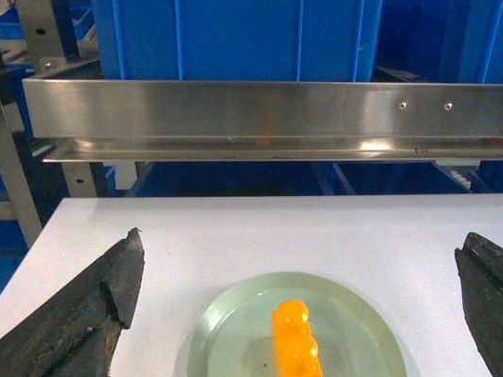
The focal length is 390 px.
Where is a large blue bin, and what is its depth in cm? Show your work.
Position in the image: (223, 5)
Edge pixels: (93, 5), (380, 5)
Apparent size = 380 - 93 = 287 px
Physical size: about 30.8 cm
Depth = focal length * physical size / apparent size = 390 * 30.8 / 287 = 41.9 cm
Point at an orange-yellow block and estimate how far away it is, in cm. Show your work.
Position in the image: (295, 346)
Edge pixels: (272, 348), (316, 341)
Apparent size = sqrt((316 - 272)^2 + (348 - 341)^2) = 45 px
Physical size: about 3.5 cm
Depth = focal length * physical size / apparent size = 390 * 3.5 / 45 = 30.3 cm
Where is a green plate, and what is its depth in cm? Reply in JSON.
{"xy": [230, 350], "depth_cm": 34.1}
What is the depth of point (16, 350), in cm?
6.4
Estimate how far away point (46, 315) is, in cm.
7.2
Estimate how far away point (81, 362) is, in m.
0.075
